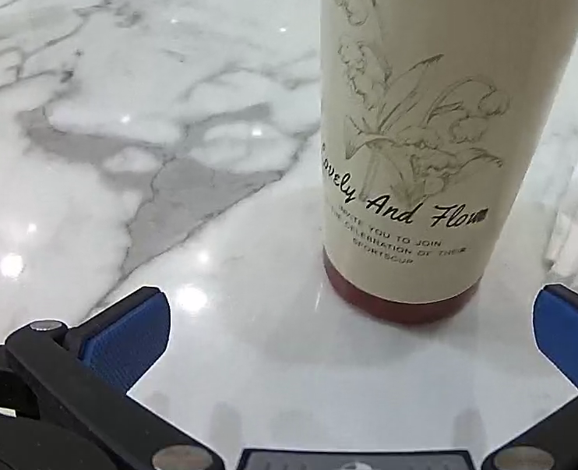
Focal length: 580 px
Is the marble table at <40, 131> more remote from the camera than the tall cream travel cup at <452, 38>? Return JSON. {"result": true}
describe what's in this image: A cream cup with a floral line drawing, lettering and a dark reddish base stands on a glossy white and grey marble surface, with black gripper fingers with blue pads in the foreground.
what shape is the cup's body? Tapered cylinder, narrower at the base
What's the camera's distance to pixel <174, 48>? Measure in centimetres. Return JSON. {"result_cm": 34.9}
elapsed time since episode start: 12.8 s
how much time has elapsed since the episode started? 12.8 s
depth of pixel <93, 190>
Measure in centimetres. Return JSON. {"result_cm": 26.0}
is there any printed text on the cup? Yes, there is
